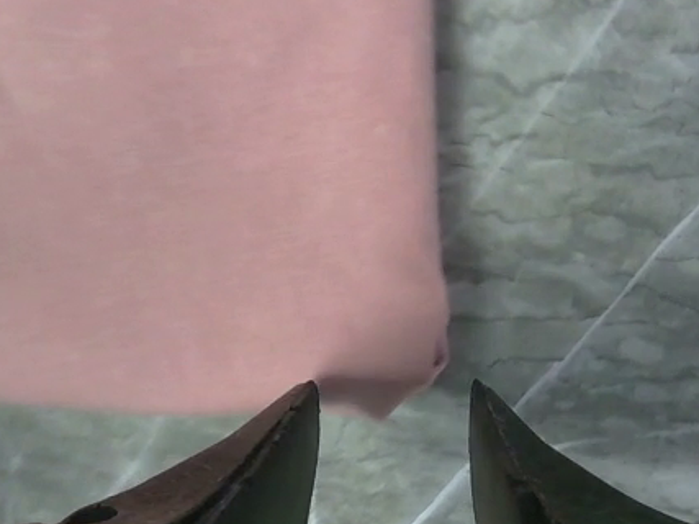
lateral correction for the pink cloth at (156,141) = 5.3 cm to the left
remaining stroke from the jaw tips to the pink cloth = 4.1 cm
